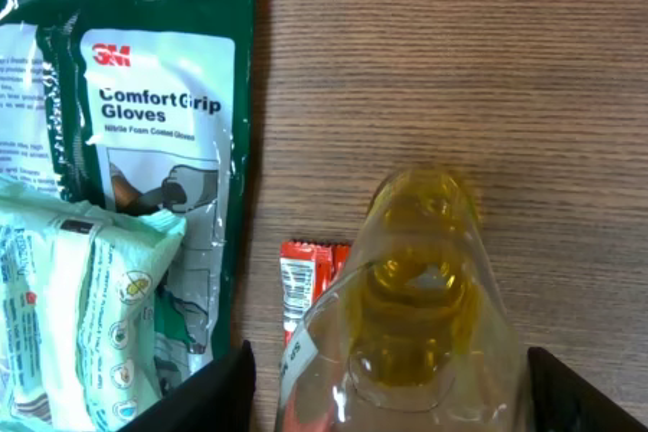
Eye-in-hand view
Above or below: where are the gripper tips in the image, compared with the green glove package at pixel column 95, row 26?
Below.
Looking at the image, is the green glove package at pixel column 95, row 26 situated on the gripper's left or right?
Left.
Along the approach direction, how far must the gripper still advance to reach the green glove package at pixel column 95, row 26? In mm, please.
120mm.
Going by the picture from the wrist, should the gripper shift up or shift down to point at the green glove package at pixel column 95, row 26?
Up.
